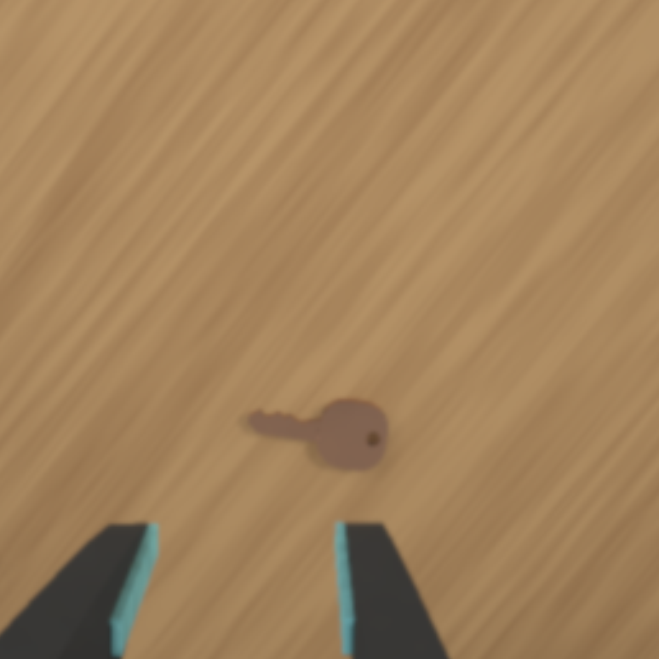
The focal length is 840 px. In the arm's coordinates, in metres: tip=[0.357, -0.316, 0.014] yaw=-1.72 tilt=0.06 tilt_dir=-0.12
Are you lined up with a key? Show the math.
Key: pixel (333, 432)
Going straight down, the gripper lands at: (268, 411)
Gap right in the picture ≈ 0.018 m
Gap up in the picture ≈ -0.005 m
Picture right, in the arm's axes = (cos(yaw), sin(yaw)) = (cos(-1.72), sin(-1.72)) = (-0.149, -0.989)
Picture up, in the arm's axes = (-sin(yaw), cos(yaw)) = (0.989, -0.149)
Move = gap right × picture right + gap up × picture up = 0.018 × (-0.149, -0.989) + (-0.005) × (0.989, -0.149) = (-0.008, -0.017) m
Goal = tip + move = (0.357, -0.316) + (-0.008, -0.017) = (0.349, -0.333) m
Length of the move = √((-0.008)² + (-0.017)²) = 0.019 m
Lined up (within 0.02 m)? 0.019 < 0.02, so yes
